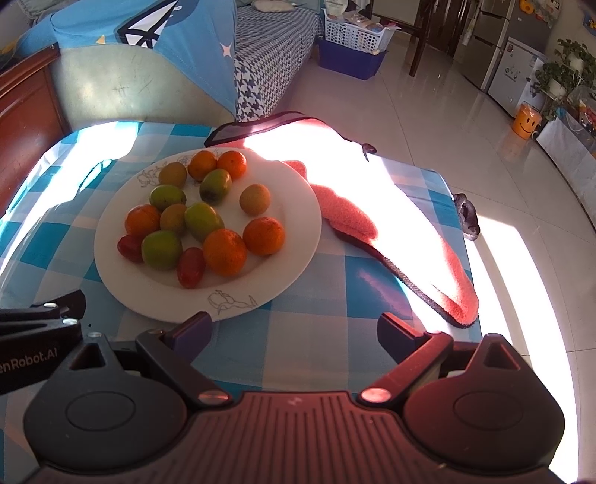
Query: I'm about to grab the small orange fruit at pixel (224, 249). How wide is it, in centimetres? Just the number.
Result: 3.0
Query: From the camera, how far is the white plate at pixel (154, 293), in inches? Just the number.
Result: 7.1
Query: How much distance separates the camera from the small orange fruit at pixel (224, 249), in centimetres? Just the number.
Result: 18.6
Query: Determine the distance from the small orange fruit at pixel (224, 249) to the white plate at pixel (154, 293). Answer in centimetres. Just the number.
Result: 6.2
